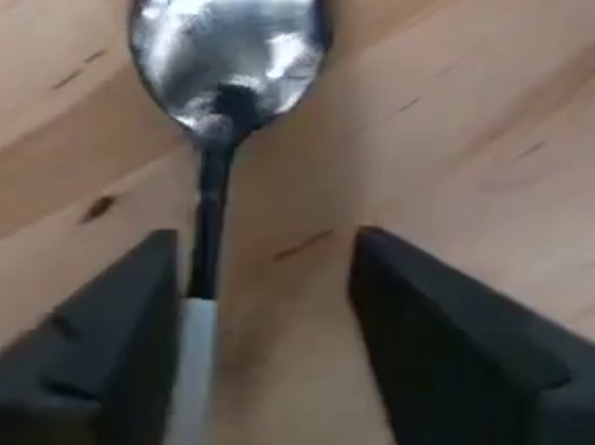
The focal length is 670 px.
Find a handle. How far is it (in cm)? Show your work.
Location: (216, 156)
Opposite edges: (200, 299), (218, 147)
Apparent span = sqrt((218 - 200)**2 + (299 - 147)**2) = 153 px
Physical span ~ 2.4 cm
Depth = focal length * physical span / apparent span = 670 * 2.4 / 153 = 10.5 cm
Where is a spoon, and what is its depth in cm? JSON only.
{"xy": [231, 17], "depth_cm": 10.7}
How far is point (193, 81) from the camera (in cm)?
10.6
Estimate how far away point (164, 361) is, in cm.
8.5
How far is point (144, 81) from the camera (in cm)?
10.9
